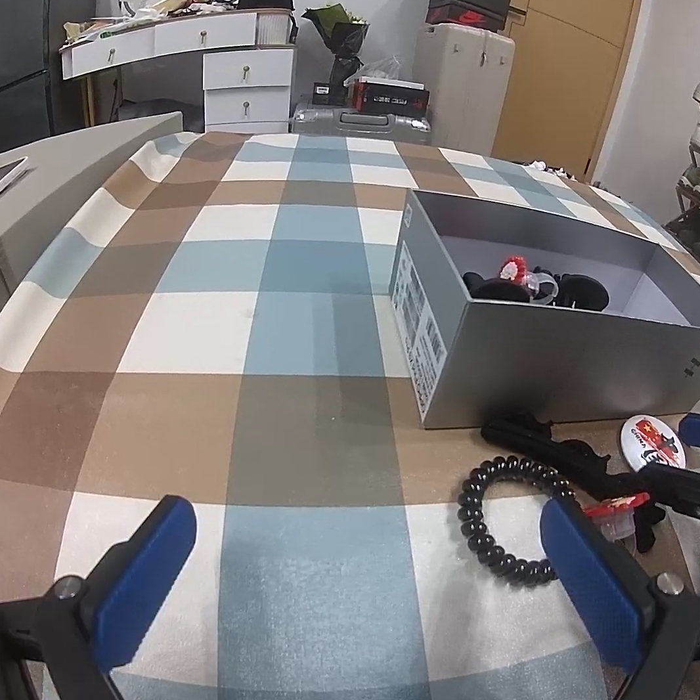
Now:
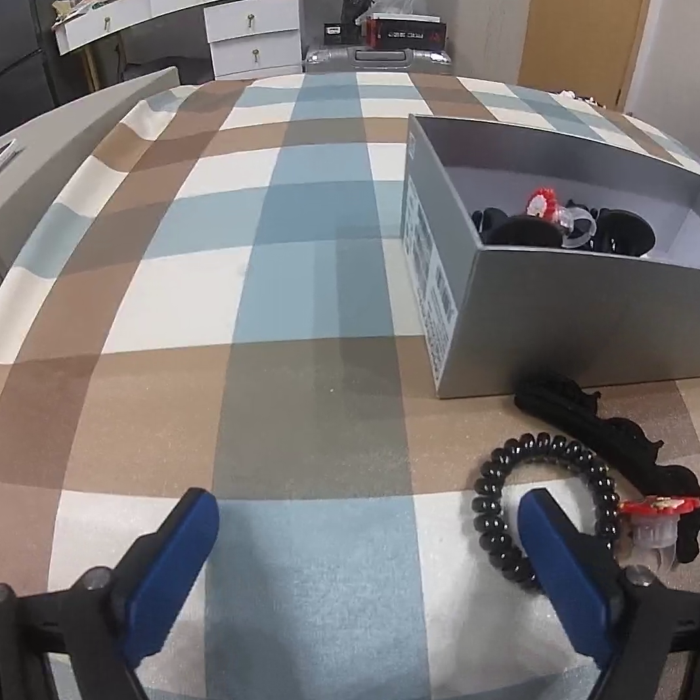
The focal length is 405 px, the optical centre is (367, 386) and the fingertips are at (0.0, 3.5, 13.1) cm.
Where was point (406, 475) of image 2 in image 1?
[398, 490]
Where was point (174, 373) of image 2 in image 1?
[188, 396]
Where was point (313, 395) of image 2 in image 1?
[315, 423]
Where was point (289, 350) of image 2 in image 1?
[292, 383]
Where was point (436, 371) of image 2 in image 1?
[422, 406]
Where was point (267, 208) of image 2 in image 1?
[270, 259]
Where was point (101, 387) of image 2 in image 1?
[115, 402]
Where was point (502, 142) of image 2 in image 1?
[482, 216]
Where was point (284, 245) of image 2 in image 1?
[286, 293]
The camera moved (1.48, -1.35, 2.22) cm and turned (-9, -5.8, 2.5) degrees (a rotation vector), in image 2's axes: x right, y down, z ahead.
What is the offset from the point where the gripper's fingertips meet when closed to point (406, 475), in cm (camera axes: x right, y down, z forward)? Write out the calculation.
Same point in image 1: (398, 490)
Lens distortion: small
Without the rotation = (398, 490) rotated by (9, 5.8, -2.5) degrees = (441, 423)
Disparity in y = 423 - 475 = -52 px
Pixels from centre = 423 - 386 = 37 px
Depth = (focal length * move down - pixels from centre * move ahead) / disparity = (405 * (-1.35) - 37 * 2.22) / (-52) = (-546.75 - 82.14) / (-52) = -628.89 / (-52) = 12.1 cm
Right of the camera = (x - centre x) * depth / focal length = (406 - 367) * 12.1 / 405 = 1.2 cm
Down from the camera = (y - centre y) * depth / focal length = (475 - 386) * 12.1 / 405 = 2.7 cm
From the fingertips = (right, down, depth) - fingertips = (1.2, 2.7, 12.1) - (0.0, 3.5, 13.1) = (1.2, -0.8, -1.0) cm
Between the fingers? maybe
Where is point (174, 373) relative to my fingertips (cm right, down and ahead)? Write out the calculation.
Same point in image 1: (188, 396)
Lens distortion: large, but it mostly cancels out here
Without the rotation = (188, 396) rotated by (9, 5.8, -2.5) degrees = (233, 340)
Disparity in x = 233 - 174 = 59 px
Pixels from centre = 233 - 367 = -134 px
Depth = (focal length * move right - pixels from centre * move ahead) / disparity = (405 * 1.48 - (-134) * 2.22) / 59 = (599.4 - (-297.48)) / 59 = 896.88 / 59 = 15.2 cm
Right of the camera ~ -7.9 cm
Down from the camera ~ -0.5 cm
From the fingertips = (right, down, depth) - fingertips = (-7.9, -0.5, 15.2) - (0.0, 3.5, 13.1) = (-7.9, -4.0, 2.1) cm
Between the fingers? no
